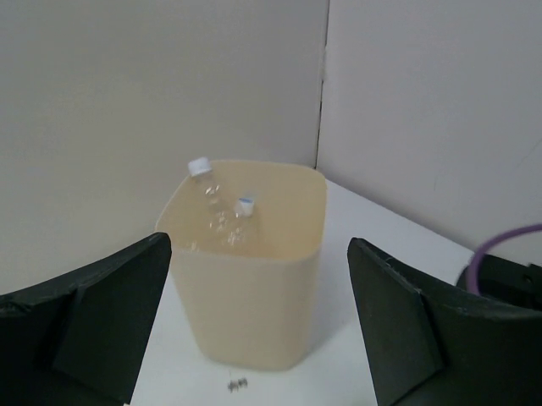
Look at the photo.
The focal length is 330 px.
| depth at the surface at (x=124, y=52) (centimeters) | 51.6 |
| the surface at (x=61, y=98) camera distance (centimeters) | 48.6 |
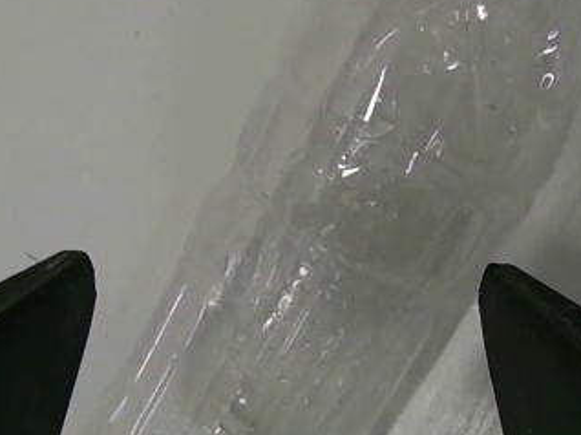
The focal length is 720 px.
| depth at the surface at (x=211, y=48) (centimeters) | 23.0 |
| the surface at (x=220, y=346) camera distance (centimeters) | 22.3 |
